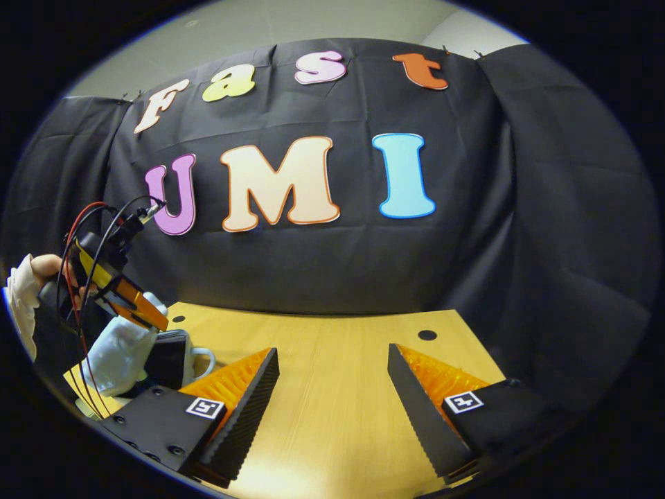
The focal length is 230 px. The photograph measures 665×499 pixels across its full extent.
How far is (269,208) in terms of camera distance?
2.110 feet

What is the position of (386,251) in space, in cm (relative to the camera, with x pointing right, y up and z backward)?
(16.3, -0.8, -64.9)

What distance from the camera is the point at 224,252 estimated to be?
67.3cm

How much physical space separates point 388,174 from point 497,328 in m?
0.802

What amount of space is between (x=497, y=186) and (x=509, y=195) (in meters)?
0.064

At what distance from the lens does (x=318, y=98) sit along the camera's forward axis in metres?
0.606

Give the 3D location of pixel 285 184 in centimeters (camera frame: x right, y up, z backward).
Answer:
(-14.4, 22.6, -63.5)

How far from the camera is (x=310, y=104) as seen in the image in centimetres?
61.0

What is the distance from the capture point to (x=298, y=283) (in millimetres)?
683

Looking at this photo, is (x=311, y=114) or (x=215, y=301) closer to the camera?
(x=311, y=114)

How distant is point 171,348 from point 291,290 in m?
0.440

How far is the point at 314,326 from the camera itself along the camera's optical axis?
64.7 cm

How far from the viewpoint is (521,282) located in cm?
58.0

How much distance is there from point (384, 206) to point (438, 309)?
0.444 meters

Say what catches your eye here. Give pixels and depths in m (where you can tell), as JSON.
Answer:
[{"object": "handle", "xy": [204, 357], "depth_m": 0.453}, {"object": "suitcase", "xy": [120, 353]}]

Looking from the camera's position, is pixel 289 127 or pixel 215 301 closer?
pixel 289 127

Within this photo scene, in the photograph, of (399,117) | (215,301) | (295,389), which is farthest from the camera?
(215,301)

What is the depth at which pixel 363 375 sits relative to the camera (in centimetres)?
42.8
